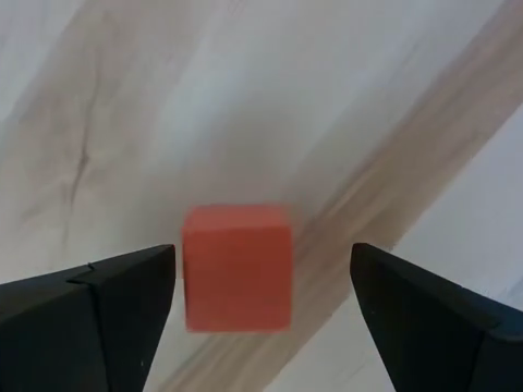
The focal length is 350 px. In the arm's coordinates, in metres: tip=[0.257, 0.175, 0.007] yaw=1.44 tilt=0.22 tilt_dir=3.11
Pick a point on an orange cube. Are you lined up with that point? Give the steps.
Orange cube: pixel (236, 267)
Going straight down, the gripper lands at: (263, 260)
Gap right in the picture ≈ -0.007 m
Gap up in the picture ≈ 0.003 m
Picture right, in the arm's axes = (cos(yaw), sin(yaw)) = (cos(1.44), sin(1.44)) = (0.130, 0.991)
Picture up, in the arm's axes = (-sin(yaw), cos(yaw)) = (-0.991, 0.130)
Move = gap right · picture right + gap up · picture up = -0.007 · (0.130, 0.991) + 0.003 · (-0.991, 0.130) = (-0.004, -0.007) m
Target = tip + move = (0.257, 0.175) + (-0.004, -0.007) = (0.253, 0.168) m
Length of the move = √((-0.004)² + (-0.007)²) = 0.008 m
Lined up (within 0.02 m)? 0.008 < 0.02, so yes
